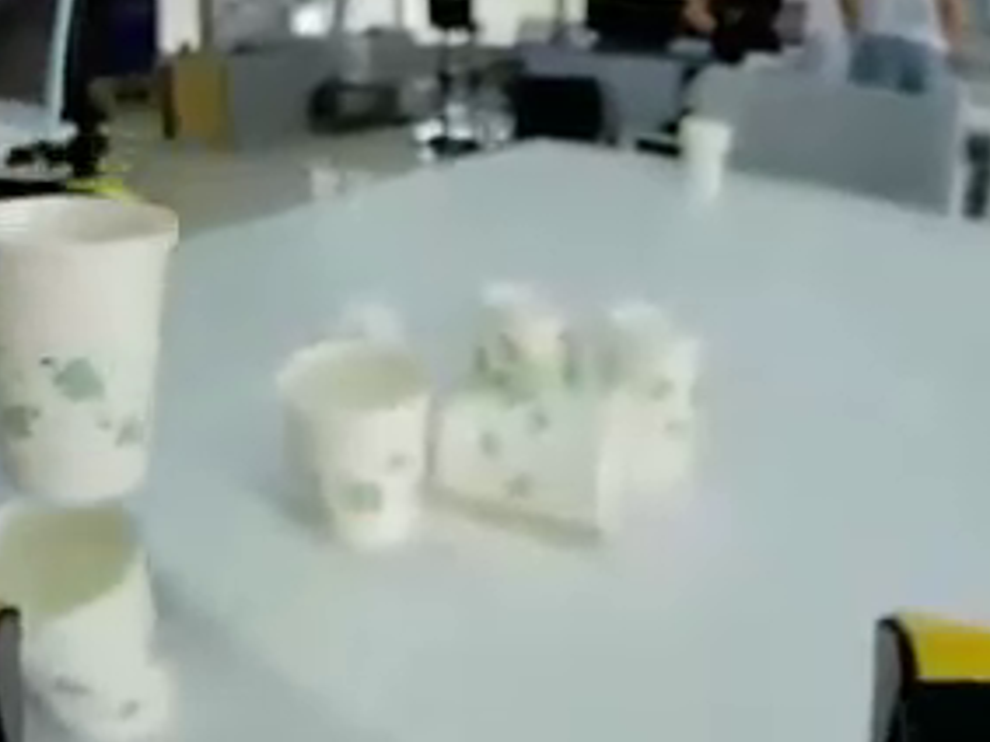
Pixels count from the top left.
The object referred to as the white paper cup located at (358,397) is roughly 98 millimeters long.
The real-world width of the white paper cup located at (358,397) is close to 60 millimeters.
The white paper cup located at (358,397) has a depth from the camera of 335 millimeters.
